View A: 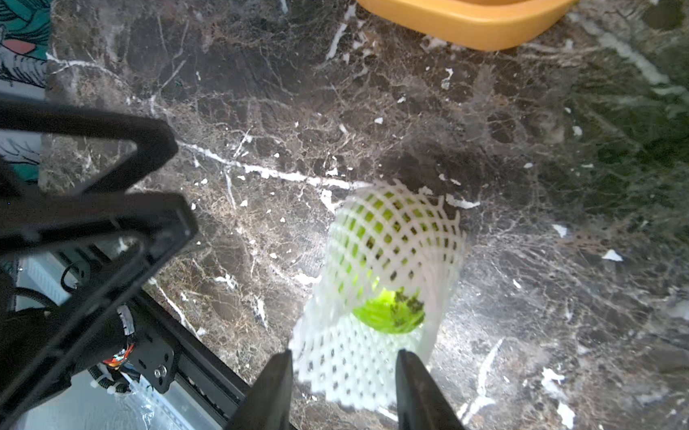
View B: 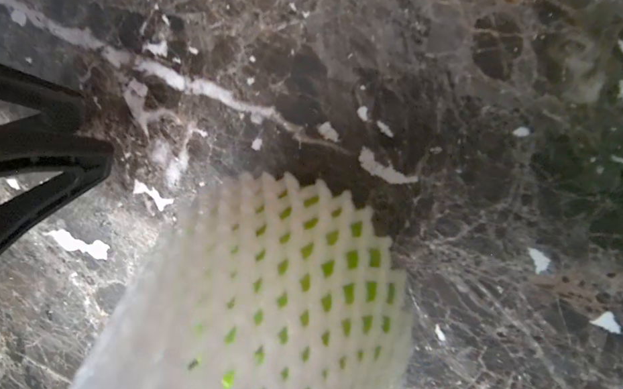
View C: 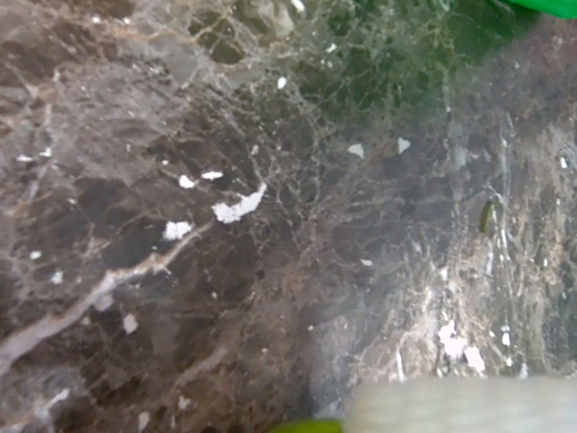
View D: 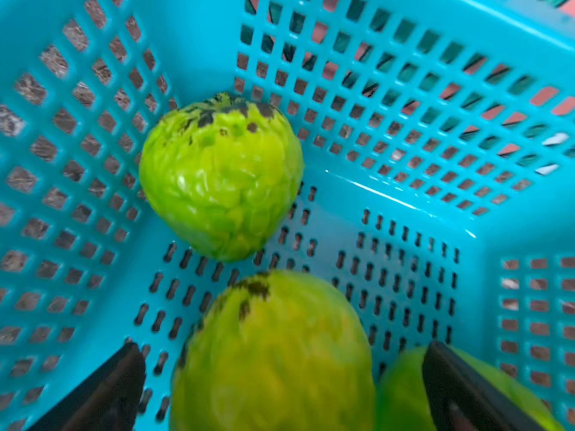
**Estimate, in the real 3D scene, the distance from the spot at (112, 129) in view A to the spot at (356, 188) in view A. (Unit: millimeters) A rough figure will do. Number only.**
148

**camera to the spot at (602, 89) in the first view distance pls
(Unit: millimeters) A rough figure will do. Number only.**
152

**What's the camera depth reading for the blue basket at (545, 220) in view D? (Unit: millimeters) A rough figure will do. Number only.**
156

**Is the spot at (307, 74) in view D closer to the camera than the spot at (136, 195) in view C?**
no

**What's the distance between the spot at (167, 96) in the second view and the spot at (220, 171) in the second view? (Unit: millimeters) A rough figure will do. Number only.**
35

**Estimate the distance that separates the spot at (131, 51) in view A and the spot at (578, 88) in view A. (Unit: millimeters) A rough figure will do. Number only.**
409

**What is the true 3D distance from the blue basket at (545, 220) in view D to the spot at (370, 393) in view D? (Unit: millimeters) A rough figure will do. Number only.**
135

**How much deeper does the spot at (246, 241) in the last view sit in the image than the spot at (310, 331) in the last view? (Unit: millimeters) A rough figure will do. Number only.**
29

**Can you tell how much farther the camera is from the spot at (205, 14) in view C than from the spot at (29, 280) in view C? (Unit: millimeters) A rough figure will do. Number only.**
34

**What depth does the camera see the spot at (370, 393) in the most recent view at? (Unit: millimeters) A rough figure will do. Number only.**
95

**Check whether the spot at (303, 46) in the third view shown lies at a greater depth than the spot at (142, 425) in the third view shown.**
yes

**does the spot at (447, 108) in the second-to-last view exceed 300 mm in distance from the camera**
no

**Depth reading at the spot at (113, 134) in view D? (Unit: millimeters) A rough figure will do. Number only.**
116

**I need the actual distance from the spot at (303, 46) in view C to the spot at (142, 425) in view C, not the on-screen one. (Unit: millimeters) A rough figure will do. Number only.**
125

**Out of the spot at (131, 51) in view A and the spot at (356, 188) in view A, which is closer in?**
spot at (356, 188) in view A

